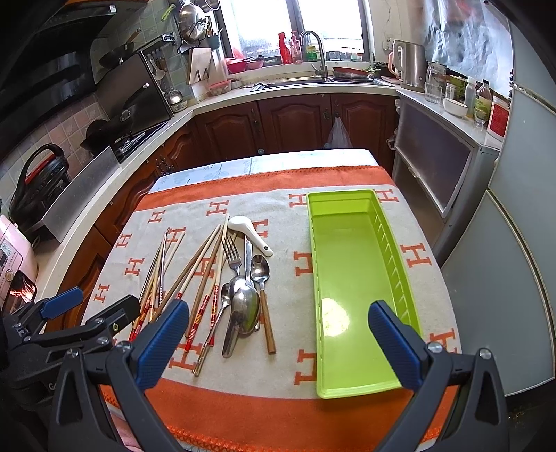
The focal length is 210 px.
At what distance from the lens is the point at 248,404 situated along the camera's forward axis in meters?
0.193

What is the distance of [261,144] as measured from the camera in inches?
42.54

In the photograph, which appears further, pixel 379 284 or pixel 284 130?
pixel 284 130

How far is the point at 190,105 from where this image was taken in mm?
1025

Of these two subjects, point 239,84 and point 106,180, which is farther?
point 239,84

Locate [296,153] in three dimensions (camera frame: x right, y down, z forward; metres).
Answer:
(0.050, -0.240, 0.559)

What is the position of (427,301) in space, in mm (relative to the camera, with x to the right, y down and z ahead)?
(208, 86, 236)

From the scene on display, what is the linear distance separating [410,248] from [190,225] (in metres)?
0.416

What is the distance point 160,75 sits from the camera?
0.817m

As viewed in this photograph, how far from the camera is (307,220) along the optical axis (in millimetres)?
374

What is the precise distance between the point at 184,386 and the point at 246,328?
123 mm

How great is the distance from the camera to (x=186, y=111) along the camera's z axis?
3.036 ft

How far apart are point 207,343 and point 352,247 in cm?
25.4

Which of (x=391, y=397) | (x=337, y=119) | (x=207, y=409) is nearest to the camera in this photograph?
(x=391, y=397)

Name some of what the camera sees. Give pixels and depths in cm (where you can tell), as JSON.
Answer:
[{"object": "kettle", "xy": [410, 66]}, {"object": "sink", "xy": [313, 77], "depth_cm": 112.2}, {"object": "grey fridge", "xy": [521, 243]}]

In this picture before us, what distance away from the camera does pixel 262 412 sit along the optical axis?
7.24 inches

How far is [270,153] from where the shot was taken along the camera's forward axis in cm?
111.9

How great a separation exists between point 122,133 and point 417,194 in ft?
4.509
